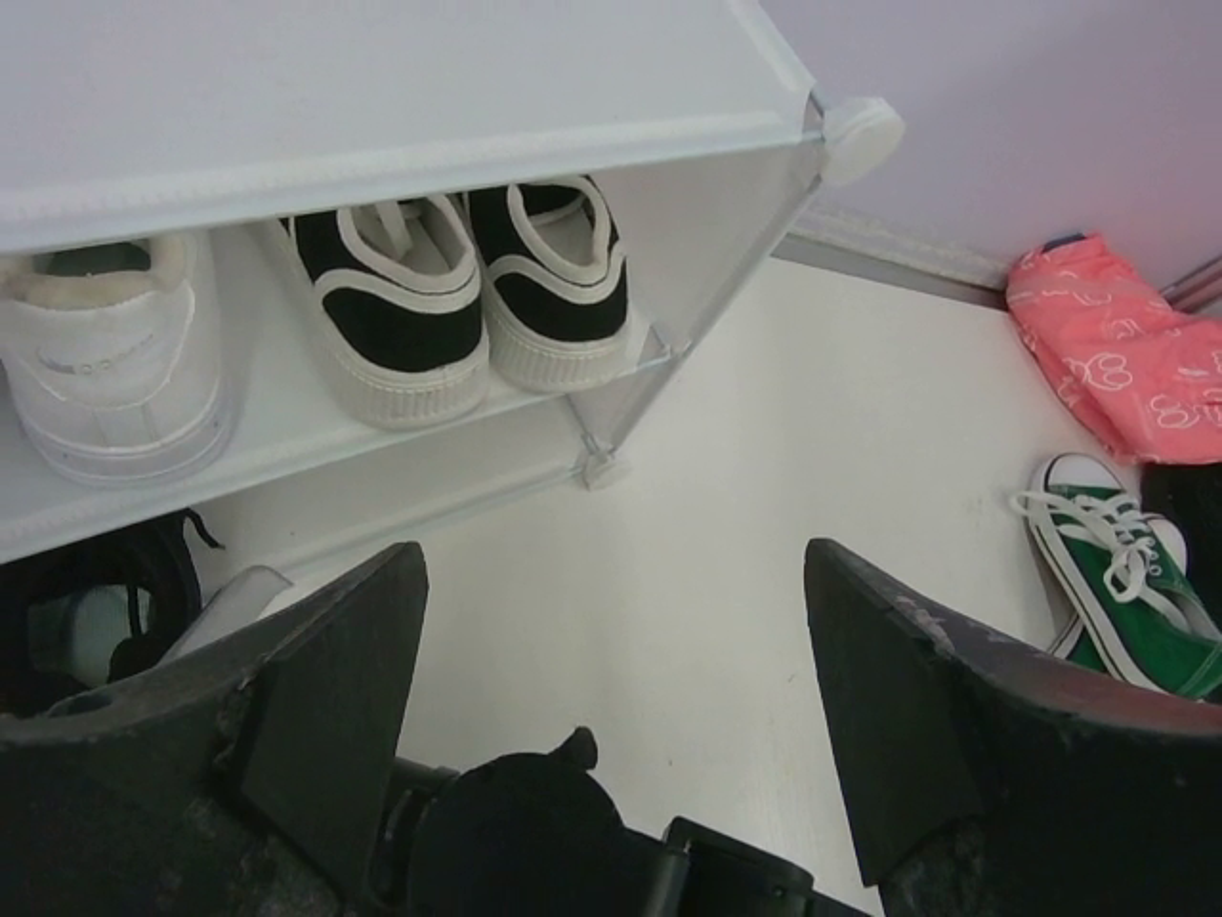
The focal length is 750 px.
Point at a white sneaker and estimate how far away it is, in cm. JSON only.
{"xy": [107, 325], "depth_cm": 22.3}
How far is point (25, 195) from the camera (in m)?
0.17
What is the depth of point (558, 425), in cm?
54.6
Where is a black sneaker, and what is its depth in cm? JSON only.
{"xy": [548, 243], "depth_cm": 34.3}
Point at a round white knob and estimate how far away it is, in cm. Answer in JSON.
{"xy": [863, 128], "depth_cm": 27.3}
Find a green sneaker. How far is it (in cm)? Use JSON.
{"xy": [1148, 625], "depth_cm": 56.7}
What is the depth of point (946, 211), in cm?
74.2
